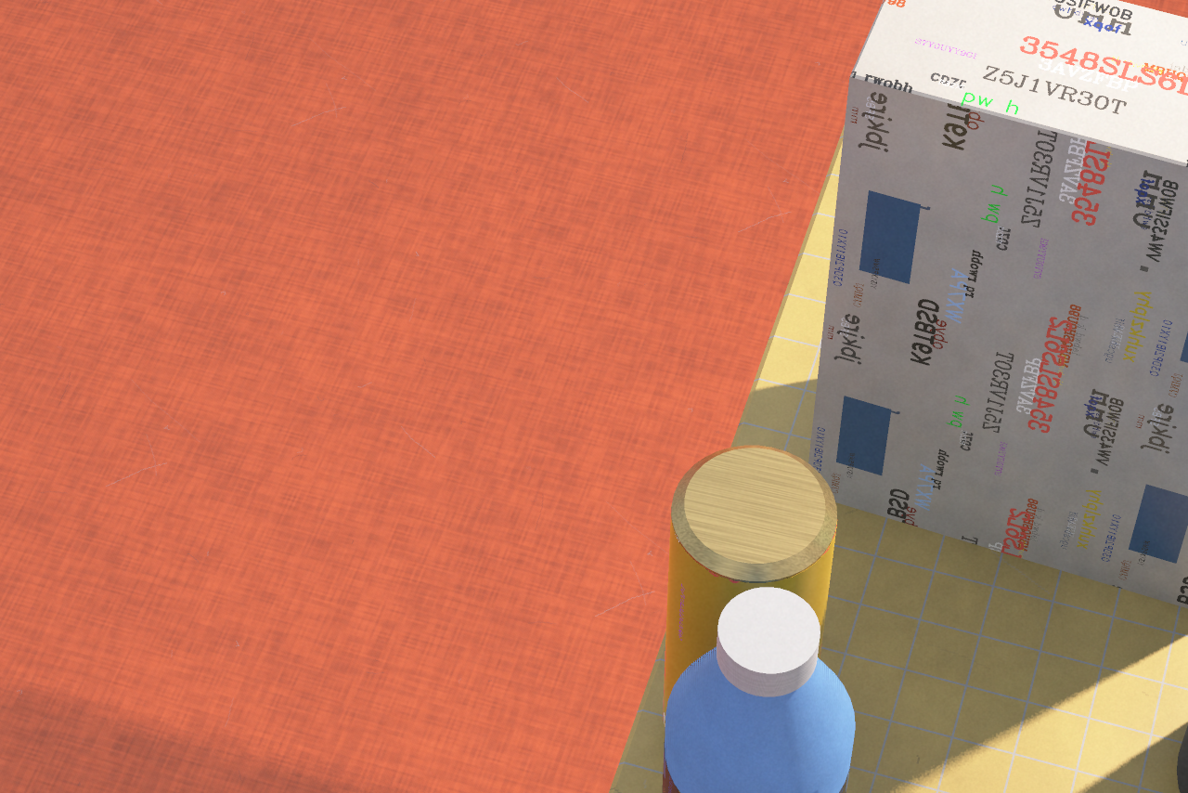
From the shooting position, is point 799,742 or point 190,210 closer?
point 799,742

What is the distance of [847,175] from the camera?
910mm

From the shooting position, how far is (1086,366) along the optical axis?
940mm

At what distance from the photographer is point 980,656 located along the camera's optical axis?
3.319 feet

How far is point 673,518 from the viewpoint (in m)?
0.89

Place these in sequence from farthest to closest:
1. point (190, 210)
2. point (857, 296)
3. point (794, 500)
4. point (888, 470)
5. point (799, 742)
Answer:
1. point (190, 210)
2. point (888, 470)
3. point (857, 296)
4. point (794, 500)
5. point (799, 742)

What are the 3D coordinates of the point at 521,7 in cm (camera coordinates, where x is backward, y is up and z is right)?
(-241.0, 33.5, -6.3)

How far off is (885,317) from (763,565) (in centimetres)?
12.5

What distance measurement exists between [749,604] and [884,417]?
0.20m

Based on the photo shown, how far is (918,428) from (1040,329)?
8.1 centimetres

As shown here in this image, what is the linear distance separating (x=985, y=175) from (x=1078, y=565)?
0.20 metres

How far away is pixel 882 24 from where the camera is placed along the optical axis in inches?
34.95

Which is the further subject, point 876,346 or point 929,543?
point 929,543

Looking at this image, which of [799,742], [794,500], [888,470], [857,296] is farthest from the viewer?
[888,470]

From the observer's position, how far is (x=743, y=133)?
2321 mm

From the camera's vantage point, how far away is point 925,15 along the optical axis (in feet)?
2.92

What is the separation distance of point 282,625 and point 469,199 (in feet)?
1.41

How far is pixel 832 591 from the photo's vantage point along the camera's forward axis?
1029 millimetres

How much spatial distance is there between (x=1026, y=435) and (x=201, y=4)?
1554 mm

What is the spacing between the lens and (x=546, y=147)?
231.2 centimetres

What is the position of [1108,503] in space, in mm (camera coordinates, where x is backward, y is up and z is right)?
(-993, -38, 183)

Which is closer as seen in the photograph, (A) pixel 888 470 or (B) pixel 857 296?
(B) pixel 857 296

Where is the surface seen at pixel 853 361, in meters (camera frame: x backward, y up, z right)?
(-0.983, 0.012, 0.091)
